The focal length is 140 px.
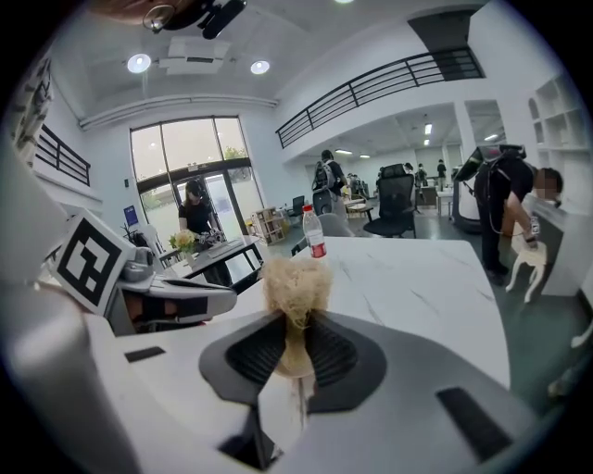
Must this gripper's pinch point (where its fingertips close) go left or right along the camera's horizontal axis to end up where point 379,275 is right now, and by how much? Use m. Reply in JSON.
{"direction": "right", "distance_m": 0.243}

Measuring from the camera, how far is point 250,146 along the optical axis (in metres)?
3.781

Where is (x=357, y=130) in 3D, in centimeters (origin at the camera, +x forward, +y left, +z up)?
(281.7, -148.3, 278.8)

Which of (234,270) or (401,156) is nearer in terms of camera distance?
(234,270)

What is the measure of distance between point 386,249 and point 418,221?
3197 millimetres

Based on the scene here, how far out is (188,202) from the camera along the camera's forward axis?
132.2 cm

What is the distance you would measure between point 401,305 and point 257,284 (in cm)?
45.5

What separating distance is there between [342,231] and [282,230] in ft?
8.318

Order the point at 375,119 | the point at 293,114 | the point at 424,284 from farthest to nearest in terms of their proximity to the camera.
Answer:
the point at 293,114
the point at 375,119
the point at 424,284

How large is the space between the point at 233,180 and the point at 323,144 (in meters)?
2.904

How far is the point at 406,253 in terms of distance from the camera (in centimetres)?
41.3

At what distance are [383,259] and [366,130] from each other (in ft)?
13.781

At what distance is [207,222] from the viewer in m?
1.533

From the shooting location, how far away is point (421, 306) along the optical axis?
22.5 centimetres

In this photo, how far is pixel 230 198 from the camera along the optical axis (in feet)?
12.725

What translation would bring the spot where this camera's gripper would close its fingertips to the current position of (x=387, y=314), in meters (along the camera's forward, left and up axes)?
(0.141, -0.197, -0.103)

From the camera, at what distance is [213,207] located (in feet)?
11.887

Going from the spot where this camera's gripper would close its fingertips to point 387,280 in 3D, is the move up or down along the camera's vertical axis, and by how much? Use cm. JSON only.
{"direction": "down", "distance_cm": 5.5}

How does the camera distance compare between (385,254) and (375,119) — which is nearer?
(385,254)

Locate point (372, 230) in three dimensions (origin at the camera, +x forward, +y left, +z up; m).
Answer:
(1.470, -0.846, 0.113)

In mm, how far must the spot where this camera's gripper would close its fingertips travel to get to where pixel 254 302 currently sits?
357

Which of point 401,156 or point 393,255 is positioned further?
point 401,156

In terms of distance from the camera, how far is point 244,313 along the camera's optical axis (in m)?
0.369

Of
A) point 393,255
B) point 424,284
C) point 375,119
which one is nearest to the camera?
point 424,284

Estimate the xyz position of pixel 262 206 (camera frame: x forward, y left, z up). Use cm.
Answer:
(453.7, 118.2, 114.2)

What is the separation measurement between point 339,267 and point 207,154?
464.6 cm

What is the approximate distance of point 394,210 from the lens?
5.132 feet
